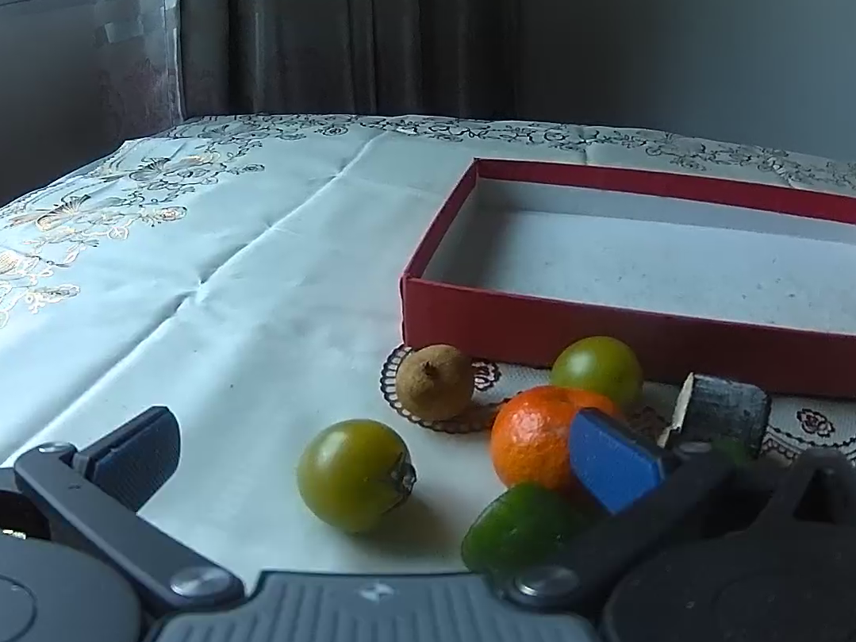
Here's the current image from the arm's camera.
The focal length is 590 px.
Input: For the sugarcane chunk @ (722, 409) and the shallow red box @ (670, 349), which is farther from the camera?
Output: The shallow red box.
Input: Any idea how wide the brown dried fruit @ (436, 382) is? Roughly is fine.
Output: 0.03 meters.
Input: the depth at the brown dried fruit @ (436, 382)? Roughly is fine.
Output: 0.21 meters.
